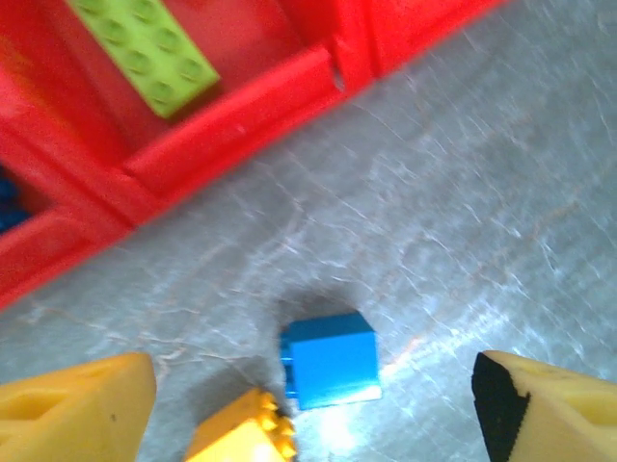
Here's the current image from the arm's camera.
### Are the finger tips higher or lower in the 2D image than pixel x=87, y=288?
Lower

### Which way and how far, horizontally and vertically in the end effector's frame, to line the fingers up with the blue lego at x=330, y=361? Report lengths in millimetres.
10 mm right / 52 mm down

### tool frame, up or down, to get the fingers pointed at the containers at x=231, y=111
Up

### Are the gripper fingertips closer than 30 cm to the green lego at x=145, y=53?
Yes

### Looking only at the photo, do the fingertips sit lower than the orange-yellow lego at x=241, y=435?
No

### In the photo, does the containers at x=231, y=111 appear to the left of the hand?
Yes

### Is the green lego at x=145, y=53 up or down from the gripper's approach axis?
Up

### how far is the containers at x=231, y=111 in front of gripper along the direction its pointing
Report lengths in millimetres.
79 mm

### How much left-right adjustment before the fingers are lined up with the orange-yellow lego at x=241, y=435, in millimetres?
29 mm left

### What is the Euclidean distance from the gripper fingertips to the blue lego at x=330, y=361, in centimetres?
7.7 cm

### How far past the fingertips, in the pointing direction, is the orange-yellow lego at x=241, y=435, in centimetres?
4.1 cm

